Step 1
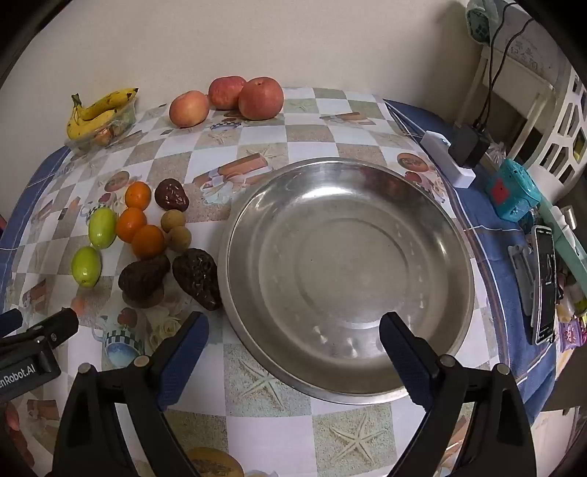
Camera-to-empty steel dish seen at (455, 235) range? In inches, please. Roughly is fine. 7 inches
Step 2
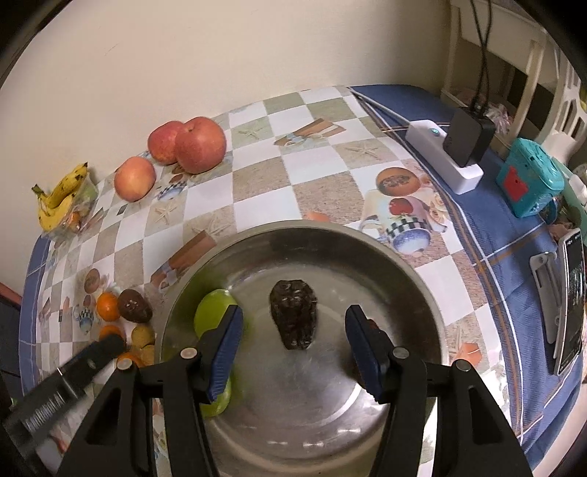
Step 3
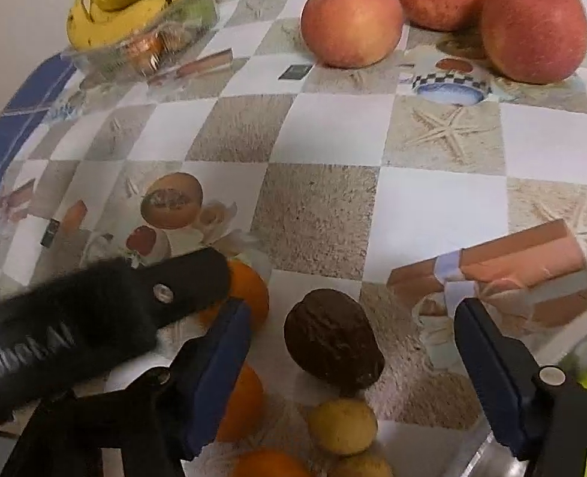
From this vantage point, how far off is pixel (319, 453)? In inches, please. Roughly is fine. 6 inches
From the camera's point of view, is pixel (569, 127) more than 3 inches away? Yes
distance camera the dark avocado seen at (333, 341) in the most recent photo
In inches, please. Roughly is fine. 5 inches
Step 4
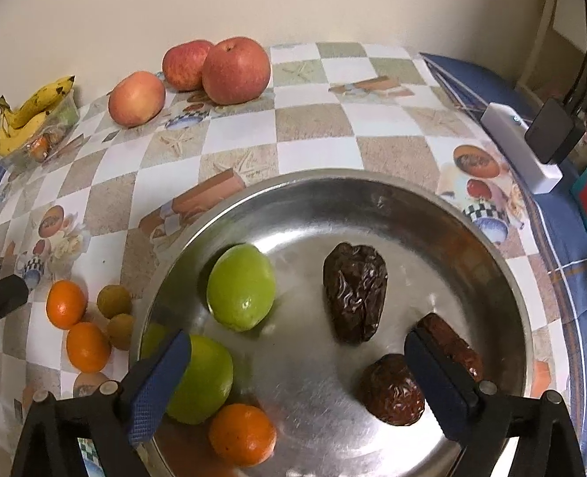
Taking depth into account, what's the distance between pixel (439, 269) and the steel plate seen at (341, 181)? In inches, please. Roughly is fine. 3 inches
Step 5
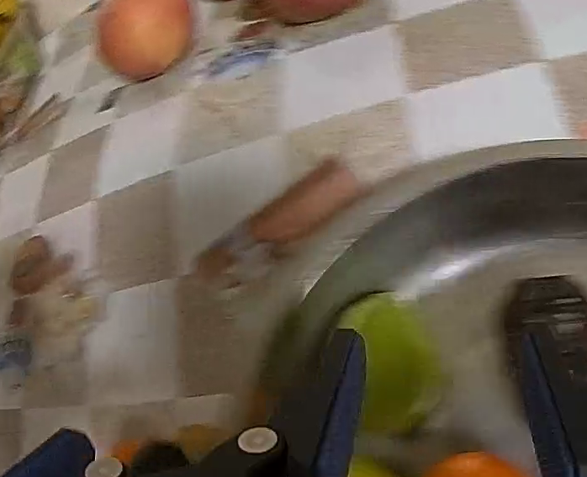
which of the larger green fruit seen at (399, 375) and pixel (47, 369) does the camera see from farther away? Pixel (47, 369)
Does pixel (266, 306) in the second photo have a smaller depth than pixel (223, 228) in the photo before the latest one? No
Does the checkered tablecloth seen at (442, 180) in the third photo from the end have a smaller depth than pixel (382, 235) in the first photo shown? Yes
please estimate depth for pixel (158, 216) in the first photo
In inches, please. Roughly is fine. 9 inches
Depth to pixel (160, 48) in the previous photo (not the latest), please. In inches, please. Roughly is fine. 12 inches
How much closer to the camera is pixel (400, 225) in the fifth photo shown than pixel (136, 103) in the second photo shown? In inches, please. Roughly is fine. 3 inches
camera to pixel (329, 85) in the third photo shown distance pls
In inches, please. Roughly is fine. 9 inches
